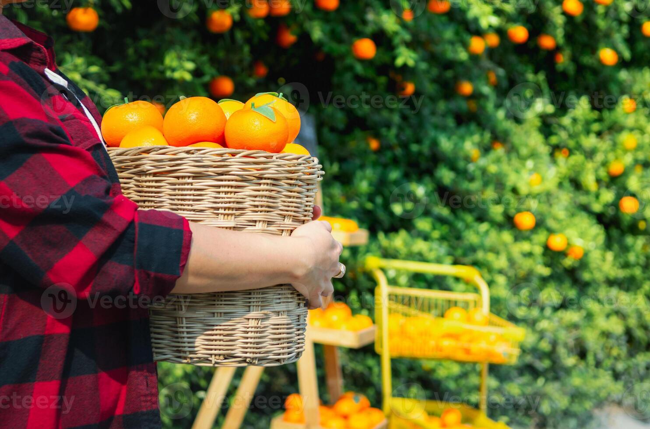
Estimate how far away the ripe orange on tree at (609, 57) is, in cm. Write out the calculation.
Edge pixels: (598, 56), (618, 56)
Actual size ≈ 12.6 cm
Size in pixels = 618 - 598 = 20 px
Focal length ≈ 610 px
Depth = focal length × actual size / size in pixels = 610 × 12.6 / 20 = 384.3 cm
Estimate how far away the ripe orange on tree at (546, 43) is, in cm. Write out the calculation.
Edge pixels: (537, 42), (556, 42)
Actual size ≈ 11.8 cm
Size in pixels = 556 - 537 = 19 px
Depth = focal length × actual size / size in pixels = 610 × 11.8 / 19 = 378.8 cm
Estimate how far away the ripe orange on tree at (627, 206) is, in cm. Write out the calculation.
Edge pixels: (618, 205), (639, 205)
Actual size ≈ 13.4 cm
Size in pixels = 639 - 618 = 21 px
Depth = focal length × actual size / size in pixels = 610 × 13.4 / 21 = 389.2 cm
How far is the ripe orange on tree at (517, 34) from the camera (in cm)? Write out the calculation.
Edge pixels: (507, 34), (528, 34)
Actual size ≈ 12.4 cm
Size in pixels = 528 - 507 = 21 px
Depth = focal length × actual size / size in pixels = 610 × 12.4 / 21 = 360.2 cm
